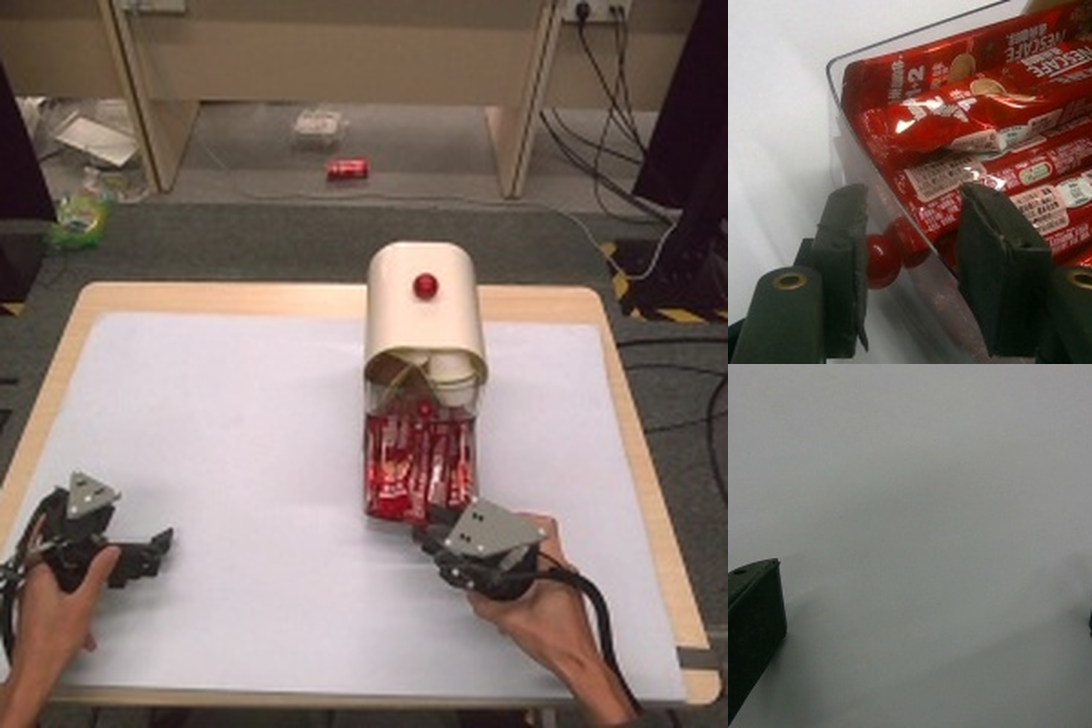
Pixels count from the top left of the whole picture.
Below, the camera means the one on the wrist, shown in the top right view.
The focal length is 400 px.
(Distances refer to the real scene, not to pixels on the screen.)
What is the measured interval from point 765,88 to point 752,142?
39mm

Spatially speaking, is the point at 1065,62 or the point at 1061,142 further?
the point at 1065,62

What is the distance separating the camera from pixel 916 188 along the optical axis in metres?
0.119

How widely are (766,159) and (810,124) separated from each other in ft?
0.106

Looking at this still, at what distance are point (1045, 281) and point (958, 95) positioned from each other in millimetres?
91

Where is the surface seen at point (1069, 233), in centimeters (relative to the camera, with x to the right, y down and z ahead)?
(4.9, 1.6, 12.6)

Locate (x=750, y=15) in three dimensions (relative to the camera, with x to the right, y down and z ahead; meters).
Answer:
(-0.097, -0.101, 0.233)

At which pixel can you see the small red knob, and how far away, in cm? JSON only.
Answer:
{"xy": [885, 260], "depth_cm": 10.1}

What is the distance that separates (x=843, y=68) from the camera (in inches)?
5.14

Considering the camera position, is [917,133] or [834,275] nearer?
[834,275]

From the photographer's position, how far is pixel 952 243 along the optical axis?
0.354 feet

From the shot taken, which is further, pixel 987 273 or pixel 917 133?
pixel 917 133

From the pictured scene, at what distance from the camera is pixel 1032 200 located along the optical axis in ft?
0.413

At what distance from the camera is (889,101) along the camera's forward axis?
14.4cm

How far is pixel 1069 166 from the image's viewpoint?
0.469 ft

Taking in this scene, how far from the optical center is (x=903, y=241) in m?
0.101

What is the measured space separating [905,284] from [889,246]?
57 millimetres

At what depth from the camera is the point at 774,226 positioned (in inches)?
6.03
